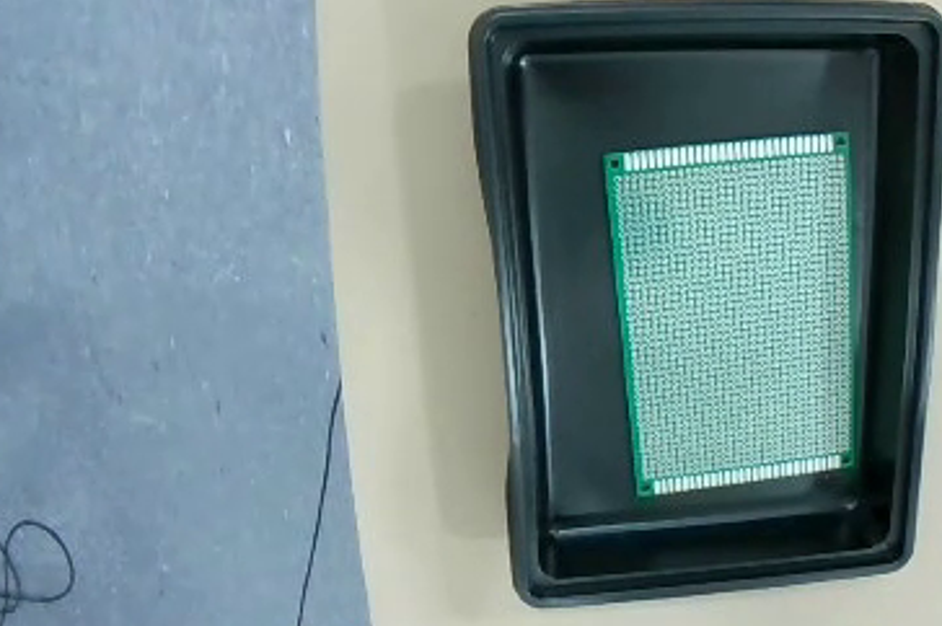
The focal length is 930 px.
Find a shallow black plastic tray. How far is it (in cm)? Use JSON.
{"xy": [578, 81], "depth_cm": 27.2}
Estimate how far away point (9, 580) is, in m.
1.284
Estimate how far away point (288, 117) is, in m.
1.087
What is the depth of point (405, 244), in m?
0.290
